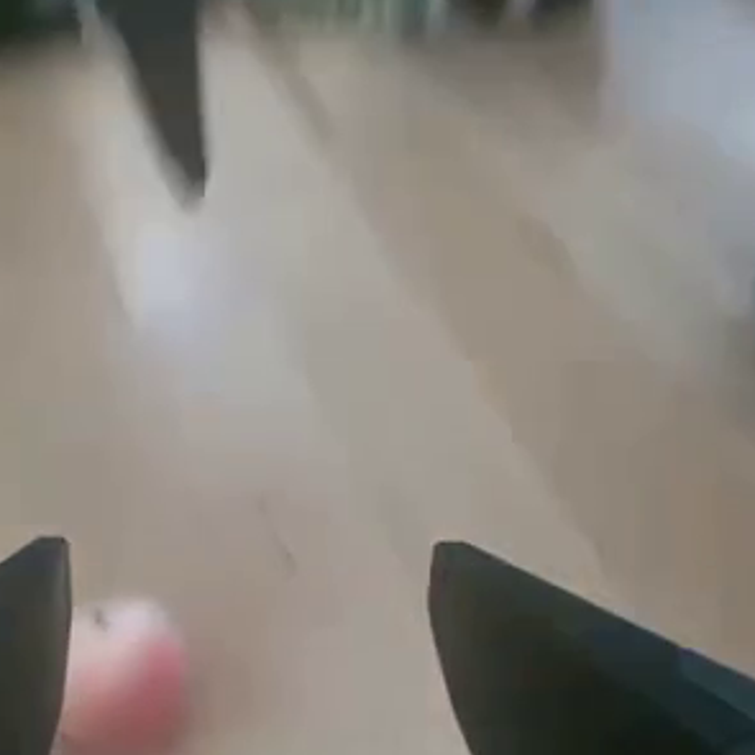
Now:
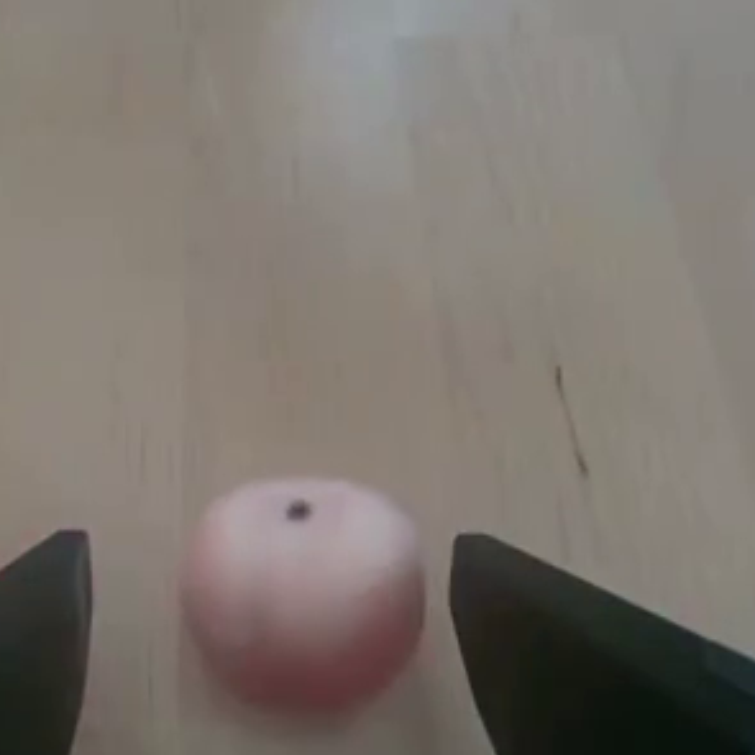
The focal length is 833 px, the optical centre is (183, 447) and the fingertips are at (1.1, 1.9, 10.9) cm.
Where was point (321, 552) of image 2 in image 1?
[116, 644]
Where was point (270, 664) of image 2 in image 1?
[97, 735]
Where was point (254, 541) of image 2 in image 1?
[79, 645]
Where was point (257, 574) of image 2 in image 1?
[83, 668]
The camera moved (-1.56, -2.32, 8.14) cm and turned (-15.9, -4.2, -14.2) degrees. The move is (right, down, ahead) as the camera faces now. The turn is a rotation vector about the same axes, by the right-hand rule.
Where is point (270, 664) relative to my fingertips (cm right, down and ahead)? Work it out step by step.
Match in image 1: (97, 735)
Lens distortion: small
With the camera's turn undone = (97, 735) rotated by (15.9, 4.2, 14.2) degrees = (124, 474)
Parallax in y = 474 - 664 = -190 px
Pixels from centre = 474 - 447 = 27 px
Depth = (focal length * move down - pixels from centre * move ahead) / parallax = (833 * (-2.32) - 27 * 8.14) / (-190) = (-1932.56 - 219.78) / (-190) = -2152.34 / (-190) = 11.3 cm
Right of the camera = (x - centre x) * depth / focal length = (270 - 183) * 11.3 / 833 = 1.2 cm
Down from the camera = (y - centre y) * depth / focal length = (664 - 447) * 11.3 / 833 = 2.9 cm
From the fingertips = (right, down, depth) - fingertips = (1.2, 2.9, 11.3) - (1.1, 1.9, 10.9) = (0.1, 1.0, 0.4) cm
Would the fingertips close on that exact spot? maybe
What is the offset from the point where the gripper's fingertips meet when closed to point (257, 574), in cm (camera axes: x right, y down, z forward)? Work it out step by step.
Match in image 1: (83, 668)
Lens distortion: small
With the camera's turn undone = (83, 668) rotated by (15.9, 4.2, 14.2) degrees = (125, 411)
Parallax in y = 411 - 574 = -163 px
Pixels from centre = 411 - 447 = -36 px
Depth = (focal length * move down - pixels from centre * move ahead) / parallax = (833 * (-2.32) - (-36) * 8.14) / (-163) = (-1932.56 - (-293.04)) / (-163) = -1639.52 / (-163) = 10.1 cm
Right of the camera = (x - centre x) * depth / focal length = (257 - 183) * 10.1 / 833 = 0.9 cm
Down from the camera = (y - centre y) * depth / focal length = (574 - 447) * 10.1 / 833 = 1.5 cm
From the fingertips = (right, down, depth) - fingertips = (0.9, 1.5, 10.1) - (1.1, 1.9, 10.9) = (-0.2, -0.4, -0.8) cm
Would the fingertips close on that exact spot? yes
